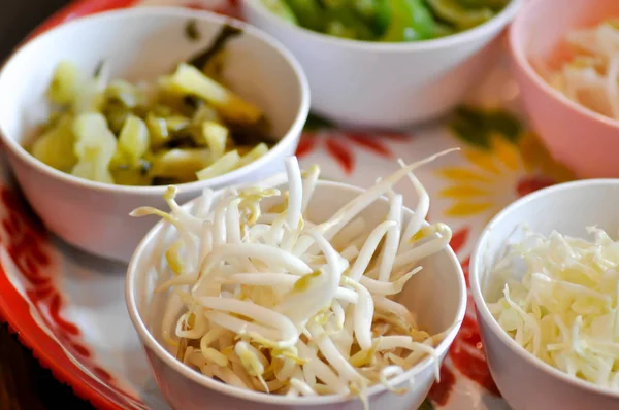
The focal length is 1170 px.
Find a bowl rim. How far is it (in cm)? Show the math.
Location: (267, 397)
Edges: (134, 326), (456, 332)
Size in the image = √((456 - 134)² + (332 - 326)²) = 322 px
True size ≈ 9.9 cm
Distance = focal length × true size / size in the image = 1170 × 9.9 / 322 = 36.0 cm
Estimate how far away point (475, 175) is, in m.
0.50
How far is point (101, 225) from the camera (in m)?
0.43
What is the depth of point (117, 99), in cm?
47.9
